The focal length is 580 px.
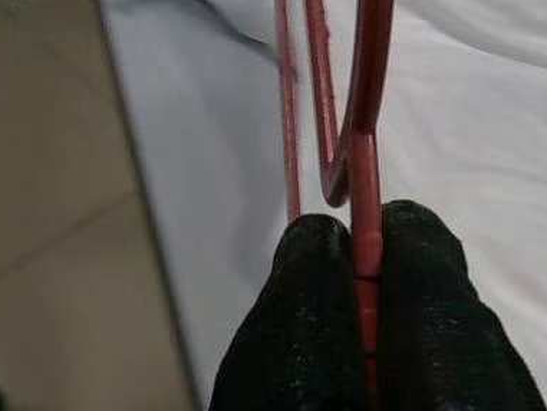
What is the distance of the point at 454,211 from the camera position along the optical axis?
28.3 cm

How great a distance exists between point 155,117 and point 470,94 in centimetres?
19.8

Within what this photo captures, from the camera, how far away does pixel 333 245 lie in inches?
3.14

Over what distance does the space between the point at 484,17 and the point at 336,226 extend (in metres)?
0.377

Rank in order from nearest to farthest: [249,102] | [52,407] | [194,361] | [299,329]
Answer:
[299,329], [194,361], [249,102], [52,407]

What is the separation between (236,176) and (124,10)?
0.131m

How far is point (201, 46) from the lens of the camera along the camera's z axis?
31.4 centimetres

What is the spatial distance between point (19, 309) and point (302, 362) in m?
0.937

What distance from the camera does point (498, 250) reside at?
27.5 centimetres

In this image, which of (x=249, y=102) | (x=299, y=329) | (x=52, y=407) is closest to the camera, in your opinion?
(x=299, y=329)

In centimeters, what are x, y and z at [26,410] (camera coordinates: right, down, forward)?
(-35.5, 29.4, 87.1)

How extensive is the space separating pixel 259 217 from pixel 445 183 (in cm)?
10.8

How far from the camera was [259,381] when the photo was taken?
6.2cm

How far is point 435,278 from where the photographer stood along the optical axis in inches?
2.86

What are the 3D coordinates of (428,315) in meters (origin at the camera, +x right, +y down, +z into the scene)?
(0.018, 0.013, 0.067)

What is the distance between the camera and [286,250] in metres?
0.080

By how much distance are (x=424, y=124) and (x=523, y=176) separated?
0.062 m

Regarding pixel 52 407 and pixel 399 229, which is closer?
pixel 399 229

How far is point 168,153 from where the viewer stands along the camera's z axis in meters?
0.258

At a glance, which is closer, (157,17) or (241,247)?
(241,247)

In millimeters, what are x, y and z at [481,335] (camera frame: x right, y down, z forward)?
(23, 14, 64)

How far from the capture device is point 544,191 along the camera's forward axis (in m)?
0.313

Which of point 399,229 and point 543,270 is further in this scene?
point 543,270
